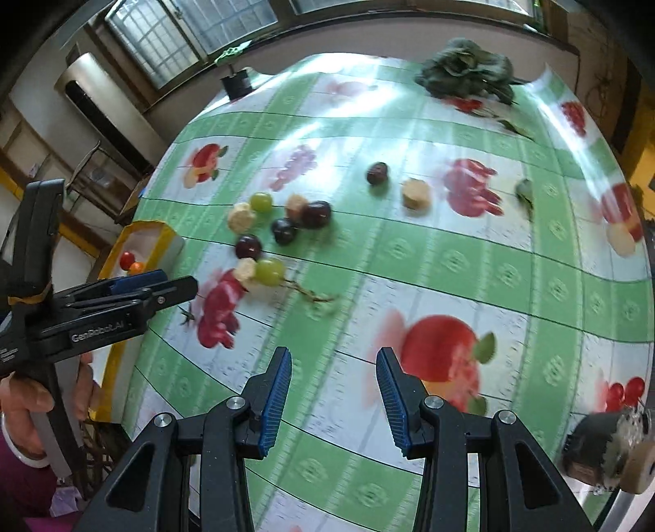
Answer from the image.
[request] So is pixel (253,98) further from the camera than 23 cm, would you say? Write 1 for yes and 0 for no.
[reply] 1
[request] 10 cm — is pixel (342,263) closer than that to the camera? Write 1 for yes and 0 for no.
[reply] 0
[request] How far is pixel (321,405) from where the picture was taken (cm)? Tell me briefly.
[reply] Around 17.7 cm.
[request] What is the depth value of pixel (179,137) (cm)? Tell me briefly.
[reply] About 40.0 cm.
